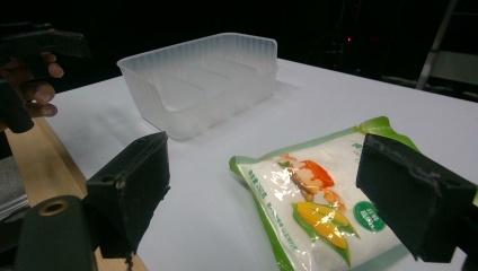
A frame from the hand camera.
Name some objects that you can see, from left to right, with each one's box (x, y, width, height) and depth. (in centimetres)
1. translucent plastic bin: [117, 33, 160, 107], 37.5 cm
2. white green food packet: [229, 116, 188, 155], 20.0 cm

